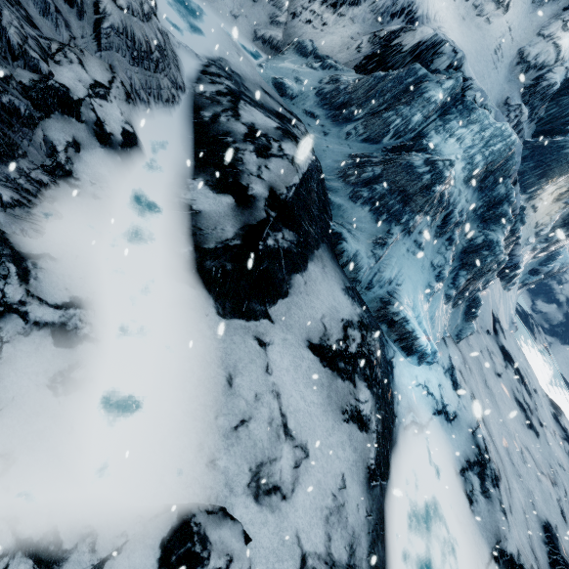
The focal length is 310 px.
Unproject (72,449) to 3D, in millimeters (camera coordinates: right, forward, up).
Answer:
(-2265, 3368, -1757)

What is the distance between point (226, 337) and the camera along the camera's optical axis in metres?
5.05

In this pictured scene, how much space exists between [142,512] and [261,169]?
5.94 metres

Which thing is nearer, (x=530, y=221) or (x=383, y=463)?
(x=383, y=463)

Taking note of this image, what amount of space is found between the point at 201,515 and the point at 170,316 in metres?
2.58

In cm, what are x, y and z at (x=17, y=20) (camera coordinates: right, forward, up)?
(-346, 397, 342)

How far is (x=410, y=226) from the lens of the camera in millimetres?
9984

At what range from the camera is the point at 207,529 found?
3.71 m

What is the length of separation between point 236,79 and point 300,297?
6.68 m

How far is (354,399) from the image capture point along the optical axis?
6153 millimetres

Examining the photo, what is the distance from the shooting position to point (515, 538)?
30.5 feet

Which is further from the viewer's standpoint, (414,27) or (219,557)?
(414,27)

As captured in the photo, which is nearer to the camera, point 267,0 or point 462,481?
point 462,481

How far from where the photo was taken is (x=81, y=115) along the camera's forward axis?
460 centimetres

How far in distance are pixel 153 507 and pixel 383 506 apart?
4.56 metres

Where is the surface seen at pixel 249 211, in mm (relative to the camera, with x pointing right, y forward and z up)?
(-681, 6088, 1431)

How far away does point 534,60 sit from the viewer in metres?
18.9

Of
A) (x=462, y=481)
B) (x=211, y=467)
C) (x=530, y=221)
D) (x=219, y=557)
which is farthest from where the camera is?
(x=530, y=221)

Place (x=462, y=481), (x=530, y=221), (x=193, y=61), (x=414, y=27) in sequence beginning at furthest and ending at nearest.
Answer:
(x=530, y=221) → (x=414, y=27) → (x=462, y=481) → (x=193, y=61)

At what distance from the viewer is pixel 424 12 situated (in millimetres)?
14018

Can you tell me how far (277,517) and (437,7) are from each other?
70.6ft

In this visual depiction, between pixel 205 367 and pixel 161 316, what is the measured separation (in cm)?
100

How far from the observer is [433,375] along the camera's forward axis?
10.2m
